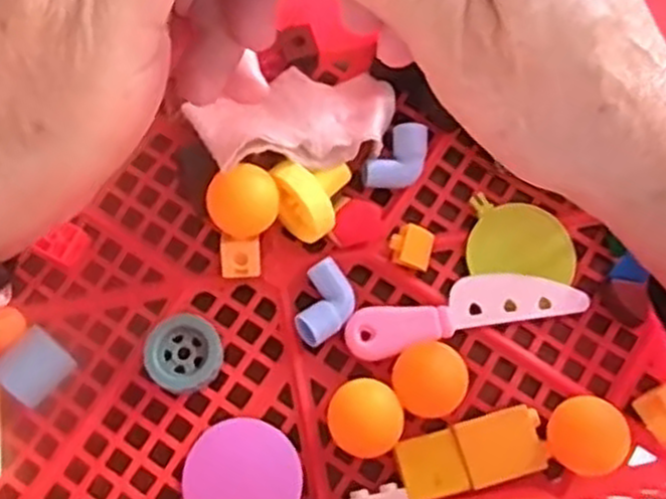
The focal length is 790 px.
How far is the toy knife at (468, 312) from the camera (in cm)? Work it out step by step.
Edge pixels: (345, 343), (578, 288)
True span parallel to the image plane: about 12.5 cm
Apparent span = sqrt((578 - 345)^2 + (343 - 288)^2) = 239 px
Depth = focal length * true span / apparent span = 790 * 12.5 / 239 = 41.3 cm
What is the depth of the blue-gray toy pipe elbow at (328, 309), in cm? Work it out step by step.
Edge pixels: (336, 261), (311, 349)
True span parallel to the image plane: about 4.7 cm
Apparent span = sqrt((336 - 311)^2 + (349 - 261)^2) = 91 px
Depth = focal length * true span / apparent span = 790 * 4.7 / 91 = 40.8 cm
